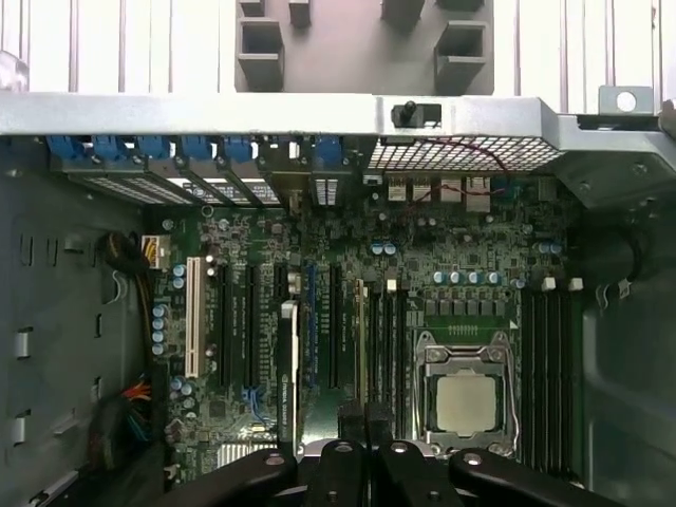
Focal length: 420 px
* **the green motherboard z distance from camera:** 12 in.
